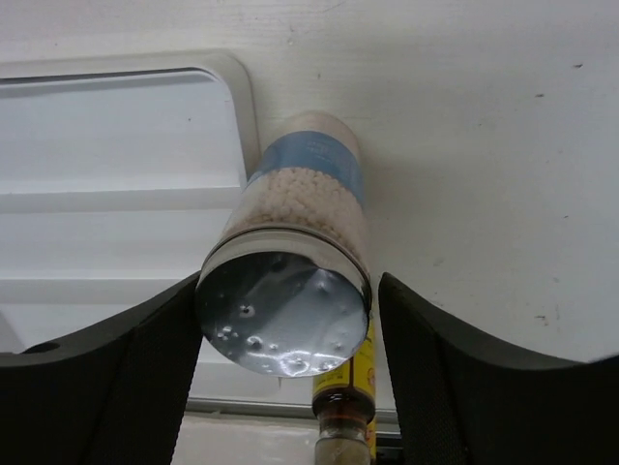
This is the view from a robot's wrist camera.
> From the camera's point of view, is the point at 266,421 or the point at 359,137 farther away?
The point at 266,421
> Does the point at 68,70 appear deeper in the image than the point at 471,443? (yes/no)
Yes
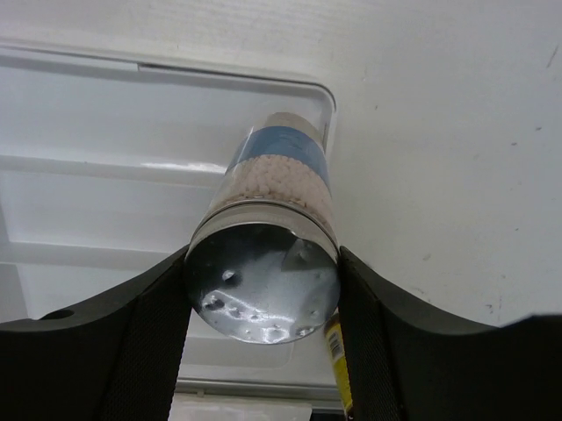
> From the camera's point of view, is the point at 382,323 or the point at 67,233 farther away?
The point at 67,233
> Does the point at 27,29 appear deeper in the image than the point at 433,317? (yes/no)
Yes
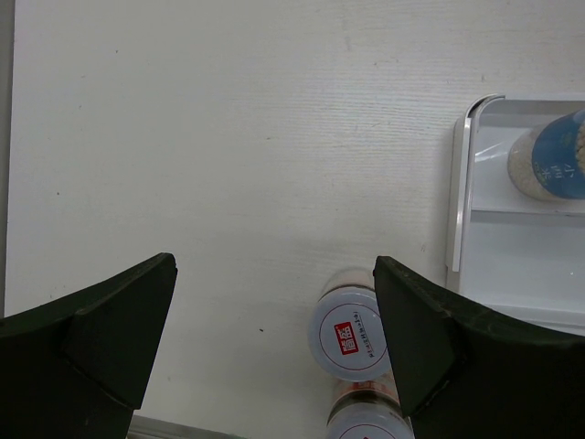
> From the camera's point of view, is the point at 541,162 or the point at 150,86 farther away?
The point at 150,86
> Does the point at 534,177 appear deeper in the image than the point at 261,100? (yes/no)
No
